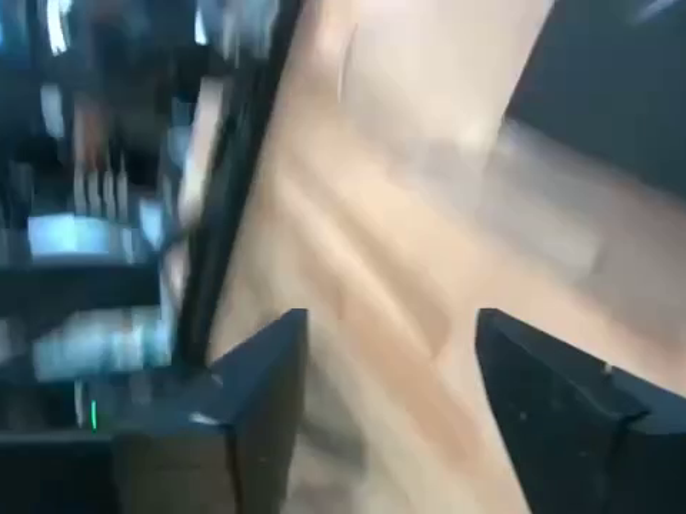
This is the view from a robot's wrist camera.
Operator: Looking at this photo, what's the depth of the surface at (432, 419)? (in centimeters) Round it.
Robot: Close to 30 centimeters.
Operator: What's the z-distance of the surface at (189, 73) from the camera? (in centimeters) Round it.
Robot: Somewhere near 42 centimeters.
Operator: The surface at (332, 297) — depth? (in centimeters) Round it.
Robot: Maybe 38 centimeters.
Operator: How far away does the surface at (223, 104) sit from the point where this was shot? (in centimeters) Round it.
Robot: The surface at (223, 104) sits about 45 centimeters away.
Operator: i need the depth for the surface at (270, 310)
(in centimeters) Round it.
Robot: 47 centimeters from the camera.
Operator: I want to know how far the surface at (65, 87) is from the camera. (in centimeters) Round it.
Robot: About 38 centimeters.
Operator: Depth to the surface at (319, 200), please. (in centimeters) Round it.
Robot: Its depth is about 40 centimeters.
